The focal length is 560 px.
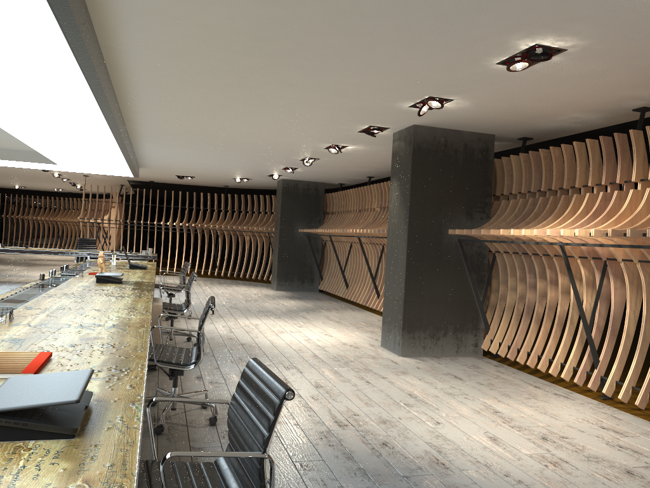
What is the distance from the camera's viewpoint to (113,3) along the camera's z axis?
143 inches

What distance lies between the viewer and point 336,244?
13550 millimetres

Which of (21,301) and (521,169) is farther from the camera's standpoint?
(521,169)

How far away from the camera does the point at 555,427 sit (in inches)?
170

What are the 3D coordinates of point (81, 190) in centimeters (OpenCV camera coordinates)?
(-974, -176, 2252)

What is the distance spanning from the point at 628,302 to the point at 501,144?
10.4 ft

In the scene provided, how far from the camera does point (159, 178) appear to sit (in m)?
15.8

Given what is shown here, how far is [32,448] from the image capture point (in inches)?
58.1

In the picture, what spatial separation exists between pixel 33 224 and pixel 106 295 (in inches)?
1000

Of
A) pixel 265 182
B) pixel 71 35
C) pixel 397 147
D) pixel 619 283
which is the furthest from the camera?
pixel 265 182

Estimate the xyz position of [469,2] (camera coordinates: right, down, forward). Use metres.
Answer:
(0.85, -1.36, 3.30)

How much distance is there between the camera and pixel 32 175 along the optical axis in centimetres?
1749

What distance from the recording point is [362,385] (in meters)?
5.26

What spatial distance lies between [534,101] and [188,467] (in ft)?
15.2

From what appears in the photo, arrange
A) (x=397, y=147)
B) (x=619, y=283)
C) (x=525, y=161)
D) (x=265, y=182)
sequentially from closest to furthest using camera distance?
(x=619, y=283) → (x=525, y=161) → (x=397, y=147) → (x=265, y=182)

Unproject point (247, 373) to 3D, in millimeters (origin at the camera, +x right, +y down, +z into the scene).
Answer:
(-297, 533, 2151)

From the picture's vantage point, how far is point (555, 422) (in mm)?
4457

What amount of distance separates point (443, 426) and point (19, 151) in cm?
1042

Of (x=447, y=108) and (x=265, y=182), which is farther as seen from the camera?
(x=265, y=182)

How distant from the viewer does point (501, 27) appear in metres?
3.65

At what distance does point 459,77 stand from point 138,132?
5.40m

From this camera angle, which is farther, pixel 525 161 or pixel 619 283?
pixel 525 161

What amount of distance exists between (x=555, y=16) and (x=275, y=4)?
5.61 feet
